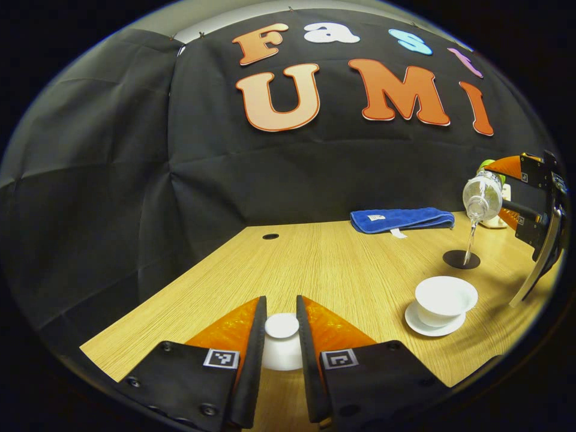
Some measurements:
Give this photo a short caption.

Two grippers at a tea table

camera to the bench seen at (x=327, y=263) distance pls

41.1 cm.

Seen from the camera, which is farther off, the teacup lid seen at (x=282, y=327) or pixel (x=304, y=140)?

Pixel (x=304, y=140).

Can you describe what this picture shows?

A gripper with orange fingers holds a white object over a wooden table, while another gripper on the right tilts a clear bottle near a white cup on a saucer, with a blue towel and a black curtain behind.

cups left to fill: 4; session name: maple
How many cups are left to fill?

There are 4 cups left to fill.

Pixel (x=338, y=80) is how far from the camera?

50.7 cm.

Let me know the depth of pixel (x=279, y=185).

68.8 cm.

